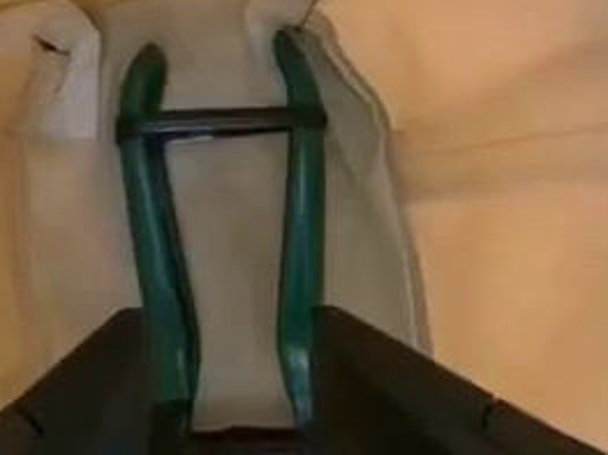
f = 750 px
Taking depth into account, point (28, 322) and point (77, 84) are 61 millimeters apart.
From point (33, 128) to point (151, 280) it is 49 millimeters.
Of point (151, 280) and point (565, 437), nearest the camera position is point (565, 437).
